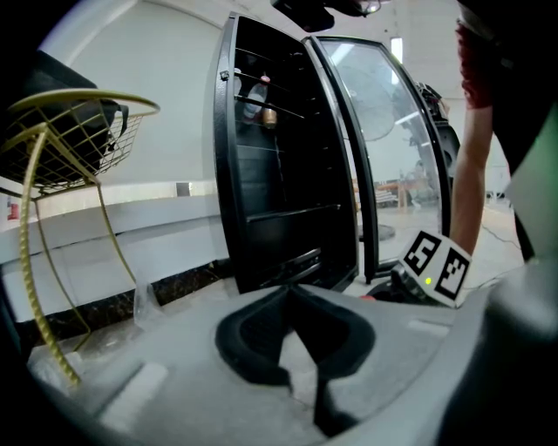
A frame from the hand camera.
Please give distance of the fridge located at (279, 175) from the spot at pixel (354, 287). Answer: approximately 21.3in
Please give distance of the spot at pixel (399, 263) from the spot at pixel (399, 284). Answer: approximately 1.2in
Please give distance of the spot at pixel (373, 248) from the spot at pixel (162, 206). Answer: approximately 28.4in
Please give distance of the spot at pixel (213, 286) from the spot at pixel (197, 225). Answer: approximately 11.3in
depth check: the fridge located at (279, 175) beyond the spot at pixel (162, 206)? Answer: yes
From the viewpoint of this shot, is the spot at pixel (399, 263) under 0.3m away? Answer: yes
